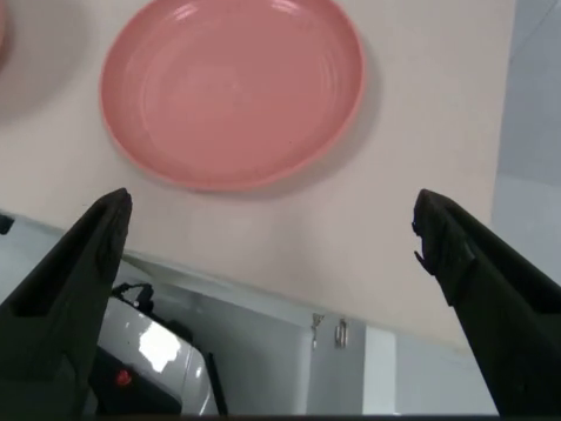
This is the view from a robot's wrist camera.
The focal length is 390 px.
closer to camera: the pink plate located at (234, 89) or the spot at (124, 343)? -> The pink plate located at (234, 89), it seems.
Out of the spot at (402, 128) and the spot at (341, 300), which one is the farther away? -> The farther one is the spot at (402, 128).
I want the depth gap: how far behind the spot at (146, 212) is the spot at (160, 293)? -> Something like 75.2 cm.
